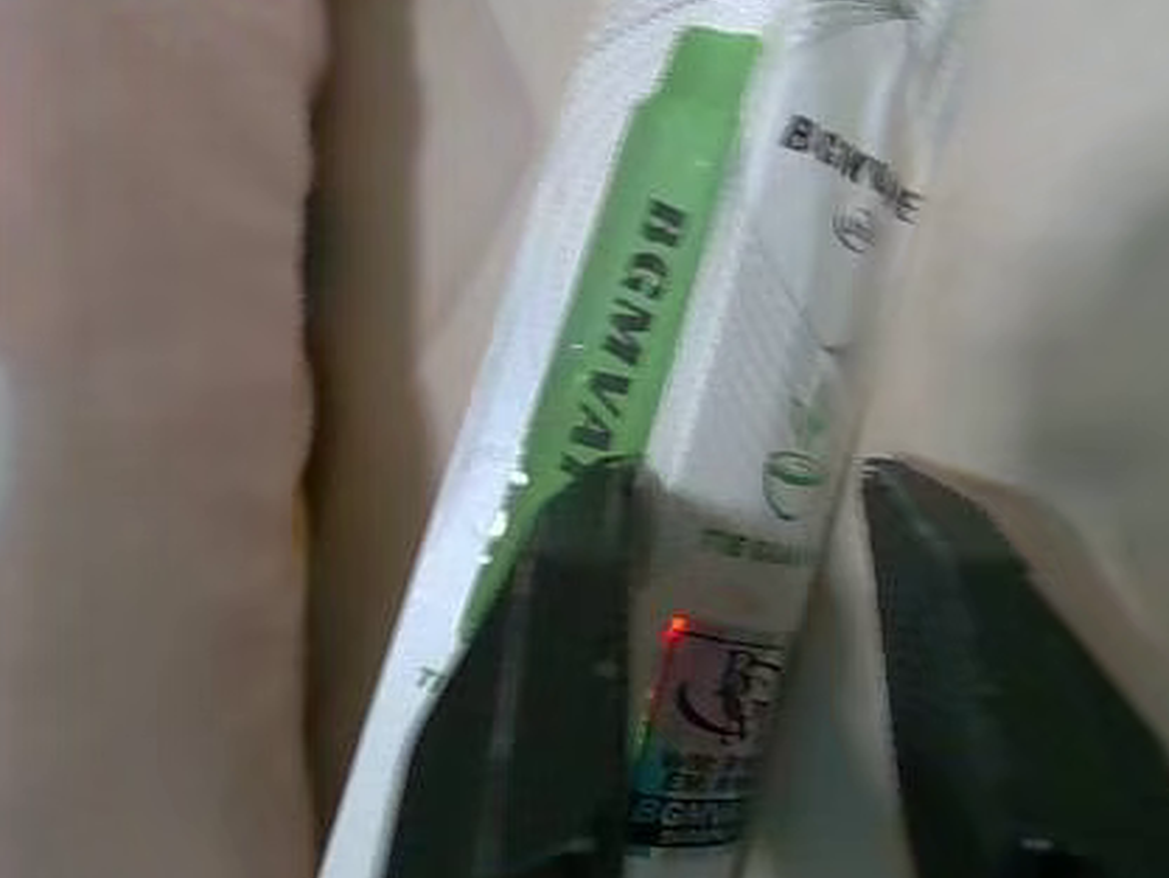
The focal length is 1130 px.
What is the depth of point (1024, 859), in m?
0.067
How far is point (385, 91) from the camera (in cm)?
22.2
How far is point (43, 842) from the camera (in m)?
0.120
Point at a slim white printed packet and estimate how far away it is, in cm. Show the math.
Pixel: (747, 144)
Edge pixels: (484, 373), (843, 475)
Span in the image = √((843 - 484)² + (475 - 373)²) = 373 px
Physical span ≈ 4.1 cm
Distance = focal length · physical span / span in the image = 1130 · 4.1 / 373 = 12.4 cm
